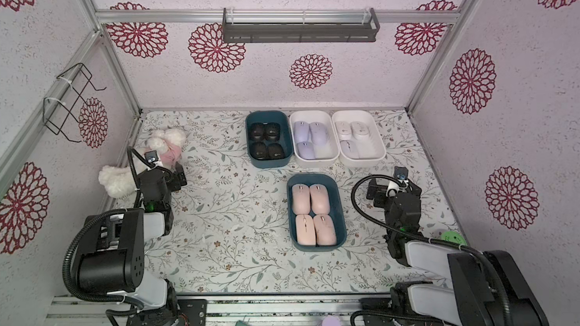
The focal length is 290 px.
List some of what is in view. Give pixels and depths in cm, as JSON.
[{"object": "black mouse", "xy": [255, 130], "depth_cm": 113.2}, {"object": "large purple mouse bottom", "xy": [320, 132], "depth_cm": 112.3}]
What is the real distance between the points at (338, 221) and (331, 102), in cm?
56.7
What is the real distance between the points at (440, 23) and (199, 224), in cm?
105.3
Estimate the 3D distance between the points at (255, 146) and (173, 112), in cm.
40.3
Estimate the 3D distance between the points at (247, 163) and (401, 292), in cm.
60.0
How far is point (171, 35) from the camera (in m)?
1.012
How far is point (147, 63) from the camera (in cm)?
110.3
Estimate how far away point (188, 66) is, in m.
1.114
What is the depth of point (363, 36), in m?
0.921
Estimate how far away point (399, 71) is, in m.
1.146
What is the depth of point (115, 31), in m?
1.002
